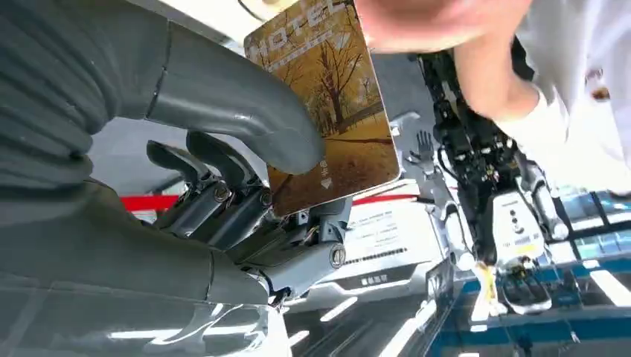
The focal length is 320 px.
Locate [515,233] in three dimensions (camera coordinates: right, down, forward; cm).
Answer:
(108.0, 28.6, 173.0)

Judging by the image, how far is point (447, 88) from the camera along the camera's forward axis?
199.2cm

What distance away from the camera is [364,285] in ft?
26.752

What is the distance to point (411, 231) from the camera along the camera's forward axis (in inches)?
303.33

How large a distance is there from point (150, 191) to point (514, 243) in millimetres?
3421

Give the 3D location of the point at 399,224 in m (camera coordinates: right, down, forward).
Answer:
(2.043, 1.064, 7.814)

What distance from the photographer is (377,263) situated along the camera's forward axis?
802.0cm

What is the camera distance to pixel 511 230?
5.687ft

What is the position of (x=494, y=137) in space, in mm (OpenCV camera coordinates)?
(1064, -262, 1905)

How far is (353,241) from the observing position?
830.9 centimetres

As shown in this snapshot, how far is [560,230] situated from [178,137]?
267.1 centimetres

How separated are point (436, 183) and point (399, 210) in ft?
20.209

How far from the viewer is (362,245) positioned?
322.41 inches

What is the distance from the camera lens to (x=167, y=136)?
2.442 m

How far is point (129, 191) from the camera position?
3.355 m
